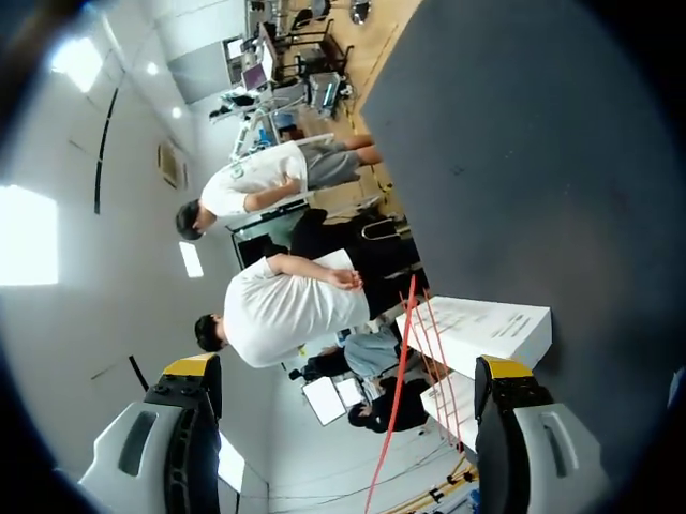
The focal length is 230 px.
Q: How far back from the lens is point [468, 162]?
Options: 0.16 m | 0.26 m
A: 0.26 m
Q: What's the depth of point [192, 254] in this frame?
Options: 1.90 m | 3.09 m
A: 3.09 m
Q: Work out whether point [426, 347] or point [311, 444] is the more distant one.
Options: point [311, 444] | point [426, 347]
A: point [311, 444]
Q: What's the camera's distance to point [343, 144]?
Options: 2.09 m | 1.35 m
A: 1.35 m
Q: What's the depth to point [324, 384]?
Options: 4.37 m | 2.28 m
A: 2.28 m
